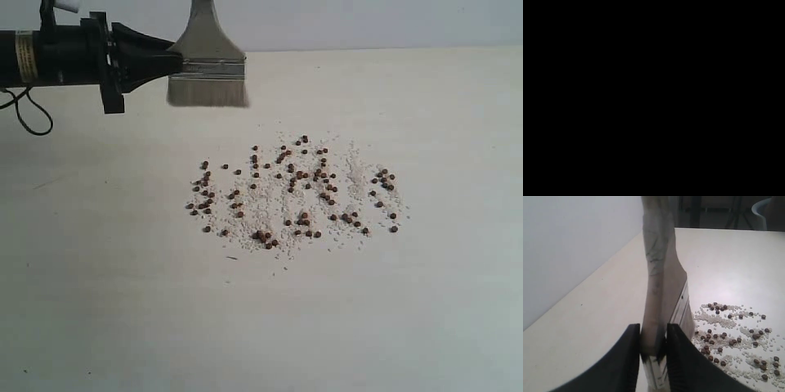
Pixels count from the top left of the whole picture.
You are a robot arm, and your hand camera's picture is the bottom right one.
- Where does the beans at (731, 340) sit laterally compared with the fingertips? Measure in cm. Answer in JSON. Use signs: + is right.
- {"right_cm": 13}
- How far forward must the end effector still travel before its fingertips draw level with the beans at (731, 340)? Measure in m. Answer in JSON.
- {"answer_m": 0.19}
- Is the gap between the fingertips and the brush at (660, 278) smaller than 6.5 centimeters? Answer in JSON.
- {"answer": true}
